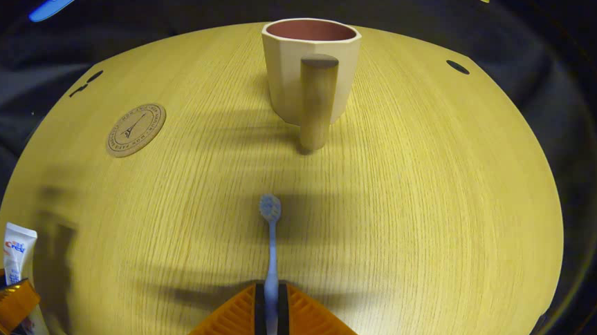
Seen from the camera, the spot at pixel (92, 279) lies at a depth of one hundred nineteen millimetres.
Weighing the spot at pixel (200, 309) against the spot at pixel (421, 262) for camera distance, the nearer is the spot at pixel (200, 309).
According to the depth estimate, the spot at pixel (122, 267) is one hundred thirty-two millimetres from the camera.
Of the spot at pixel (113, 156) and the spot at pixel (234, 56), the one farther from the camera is the spot at pixel (234, 56).
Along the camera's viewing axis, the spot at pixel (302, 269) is one hundred forty-four millimetres out.
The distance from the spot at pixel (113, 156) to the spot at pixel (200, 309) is two hundred twenty-one millimetres.
